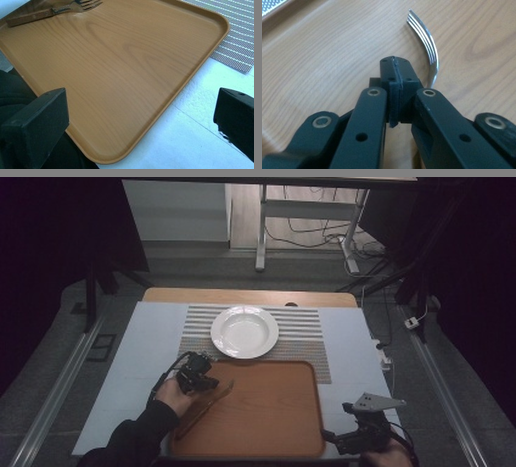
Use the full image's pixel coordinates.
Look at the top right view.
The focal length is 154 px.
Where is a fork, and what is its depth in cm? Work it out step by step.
Position in the image: (425, 42)
Edge pixels: (414, 13), (435, 80)
Size in pixels = √((435 - 414)² + (80 - 13)²) = 70 px
Real size ≈ 6.0 cm
Distance = focal length × real size / size in pixels = 154 × 6.0 / 70 = 13.2 cm
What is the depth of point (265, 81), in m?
0.11
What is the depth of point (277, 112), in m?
0.11
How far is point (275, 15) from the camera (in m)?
0.11
